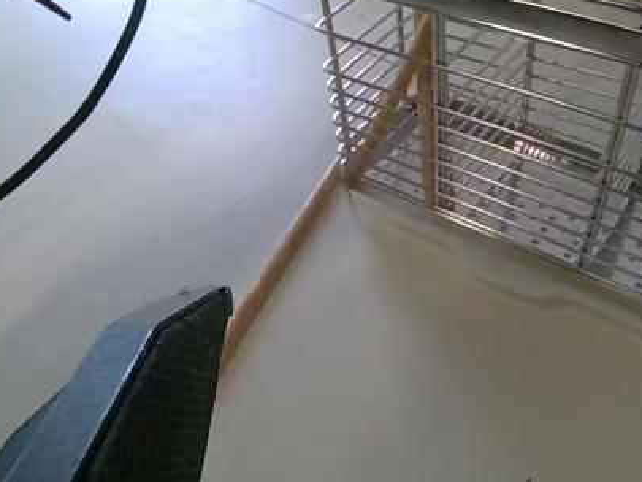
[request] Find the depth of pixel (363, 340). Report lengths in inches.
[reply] 11
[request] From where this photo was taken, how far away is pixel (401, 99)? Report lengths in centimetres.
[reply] 31
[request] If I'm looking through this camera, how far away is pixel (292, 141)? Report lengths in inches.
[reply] 16
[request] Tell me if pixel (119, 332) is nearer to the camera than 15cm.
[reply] Yep
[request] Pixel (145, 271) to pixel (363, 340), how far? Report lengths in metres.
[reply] 0.13
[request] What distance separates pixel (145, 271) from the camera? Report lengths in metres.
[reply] 0.34
